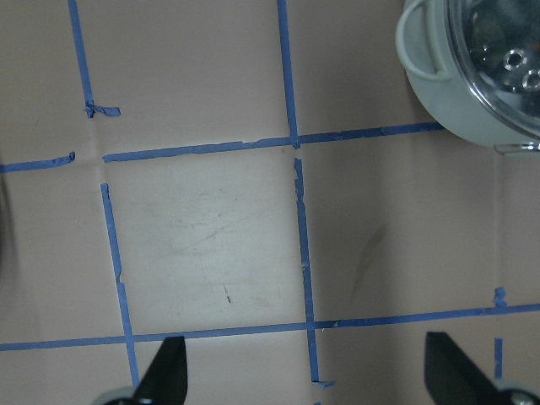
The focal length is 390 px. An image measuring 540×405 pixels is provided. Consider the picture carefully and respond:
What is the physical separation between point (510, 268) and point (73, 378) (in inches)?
23.26

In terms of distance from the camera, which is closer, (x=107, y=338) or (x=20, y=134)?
(x=20, y=134)

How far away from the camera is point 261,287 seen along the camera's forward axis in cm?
50.0

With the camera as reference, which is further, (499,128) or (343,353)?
(343,353)

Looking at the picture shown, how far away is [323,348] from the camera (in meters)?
0.512

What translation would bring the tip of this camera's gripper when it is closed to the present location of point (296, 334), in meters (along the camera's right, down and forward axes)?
(0.018, 0.115, 0.349)

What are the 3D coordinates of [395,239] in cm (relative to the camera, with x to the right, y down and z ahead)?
(15.1, 4.6, 48.4)

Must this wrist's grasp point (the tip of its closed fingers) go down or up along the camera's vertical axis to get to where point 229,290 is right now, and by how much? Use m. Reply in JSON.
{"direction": "down", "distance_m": 0.056}

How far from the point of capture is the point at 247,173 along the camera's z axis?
47.5 centimetres

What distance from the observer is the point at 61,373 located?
1.737 feet

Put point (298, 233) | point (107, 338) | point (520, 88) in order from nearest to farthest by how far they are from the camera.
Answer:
1. point (520, 88)
2. point (298, 233)
3. point (107, 338)

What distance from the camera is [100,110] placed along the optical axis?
467mm

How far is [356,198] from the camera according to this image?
47.7 cm

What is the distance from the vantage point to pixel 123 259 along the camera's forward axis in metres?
0.499

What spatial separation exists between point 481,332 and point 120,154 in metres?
0.509

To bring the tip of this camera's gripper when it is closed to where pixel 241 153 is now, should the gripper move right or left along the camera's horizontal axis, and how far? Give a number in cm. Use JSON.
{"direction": "left", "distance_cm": 5.0}

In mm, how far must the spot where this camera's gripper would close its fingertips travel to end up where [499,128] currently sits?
288

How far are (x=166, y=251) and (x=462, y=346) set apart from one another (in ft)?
1.318

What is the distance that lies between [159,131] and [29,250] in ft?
0.758

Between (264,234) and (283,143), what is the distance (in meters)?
0.116

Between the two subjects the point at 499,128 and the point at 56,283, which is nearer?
the point at 499,128

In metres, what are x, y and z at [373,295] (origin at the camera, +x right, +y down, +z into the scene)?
(0.127, 0.120, 0.497)

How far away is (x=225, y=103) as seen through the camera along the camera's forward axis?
0.462 m

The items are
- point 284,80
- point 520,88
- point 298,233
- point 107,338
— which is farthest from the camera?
point 107,338

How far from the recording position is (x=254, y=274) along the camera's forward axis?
497mm

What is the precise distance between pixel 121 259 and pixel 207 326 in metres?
0.141

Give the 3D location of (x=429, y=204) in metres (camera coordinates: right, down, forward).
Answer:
(0.190, 0.003, 0.475)
